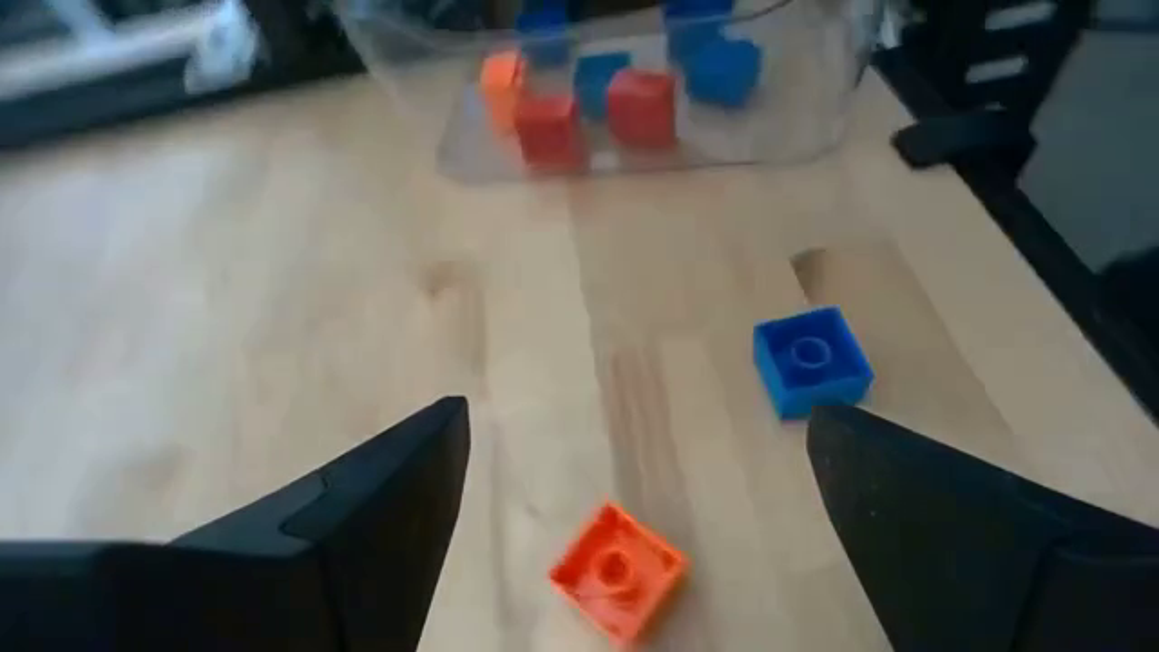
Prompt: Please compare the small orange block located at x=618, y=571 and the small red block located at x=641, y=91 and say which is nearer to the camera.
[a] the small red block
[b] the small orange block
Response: [b]

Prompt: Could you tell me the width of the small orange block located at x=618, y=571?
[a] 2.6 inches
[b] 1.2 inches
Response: [b]

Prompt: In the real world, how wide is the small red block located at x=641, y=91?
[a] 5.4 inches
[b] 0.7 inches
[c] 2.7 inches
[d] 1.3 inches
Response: [d]

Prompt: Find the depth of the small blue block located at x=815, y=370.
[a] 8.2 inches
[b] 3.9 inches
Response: [a]

